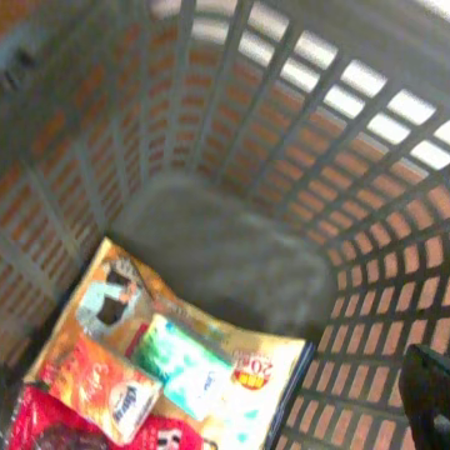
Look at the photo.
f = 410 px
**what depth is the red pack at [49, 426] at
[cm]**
30.5 cm.

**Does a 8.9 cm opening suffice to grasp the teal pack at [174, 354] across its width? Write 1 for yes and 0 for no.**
1

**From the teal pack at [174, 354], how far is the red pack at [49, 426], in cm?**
10.8 cm.

